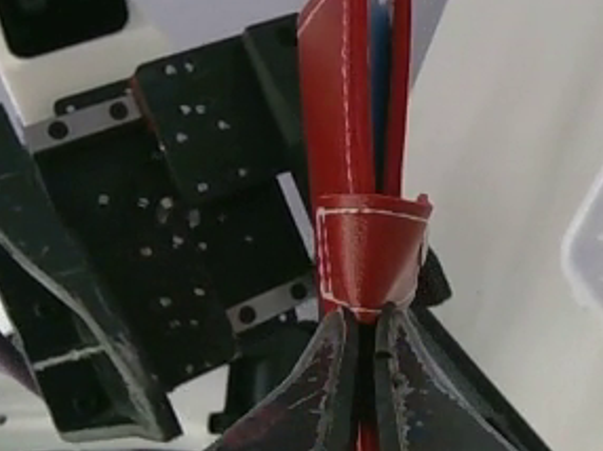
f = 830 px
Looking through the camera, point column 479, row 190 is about 61.4 centimetres away.
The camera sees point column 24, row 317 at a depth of 24.7 centimetres.
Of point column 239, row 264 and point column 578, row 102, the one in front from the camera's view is point column 239, row 264.
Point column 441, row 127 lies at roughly 69.4 centimetres from the camera.
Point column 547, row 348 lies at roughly 49.4 centimetres from the camera.
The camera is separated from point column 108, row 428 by 23.2 centimetres.
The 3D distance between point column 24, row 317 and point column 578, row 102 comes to 39.4 centimetres.
